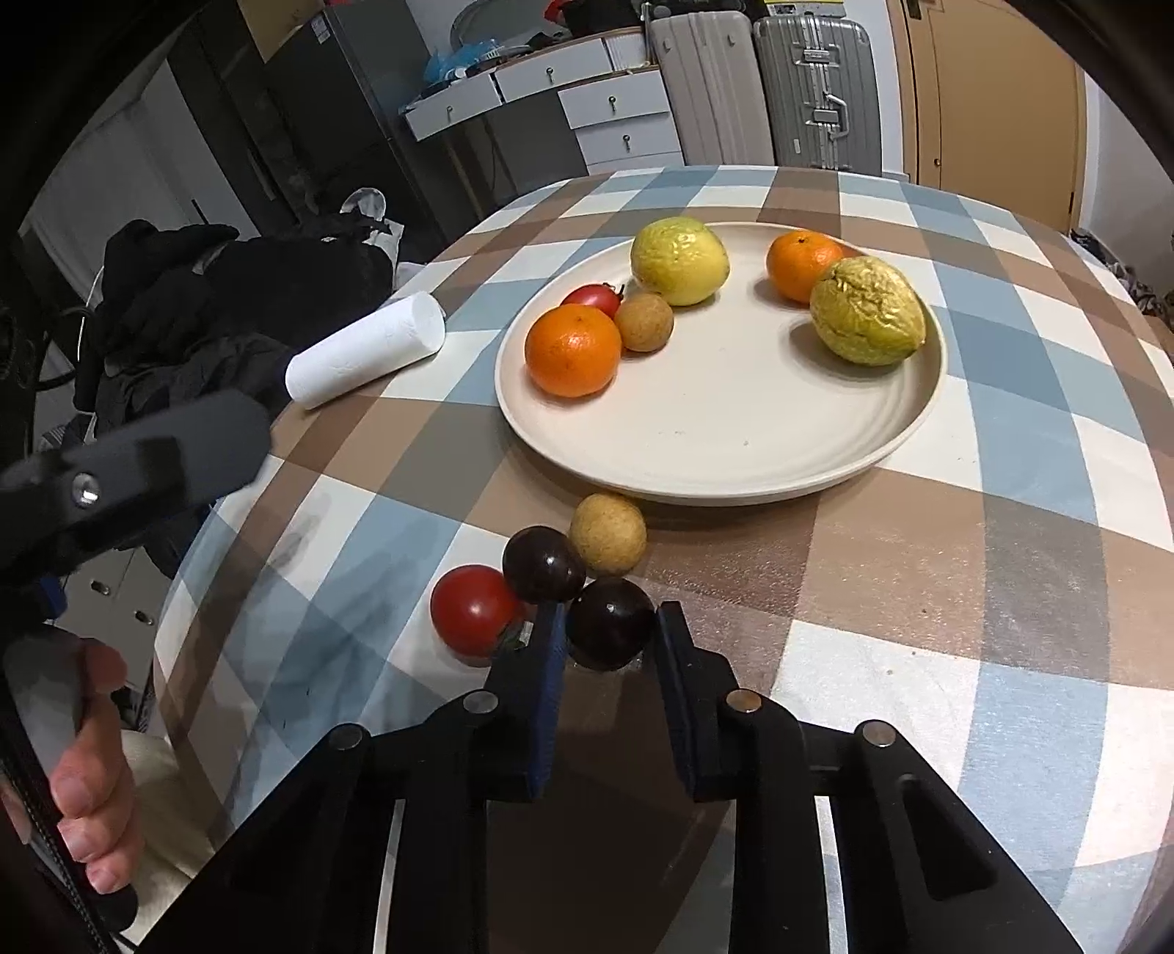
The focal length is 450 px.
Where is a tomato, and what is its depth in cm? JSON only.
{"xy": [470, 604], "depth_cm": 12.7}
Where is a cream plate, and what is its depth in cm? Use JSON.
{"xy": [743, 409], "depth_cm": 17.2}
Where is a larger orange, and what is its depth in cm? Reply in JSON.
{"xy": [572, 346], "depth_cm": 17.4}
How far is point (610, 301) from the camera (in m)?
0.204
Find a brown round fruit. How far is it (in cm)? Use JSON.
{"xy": [646, 316], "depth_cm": 18.6}
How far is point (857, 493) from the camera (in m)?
0.142
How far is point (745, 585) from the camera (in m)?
0.136
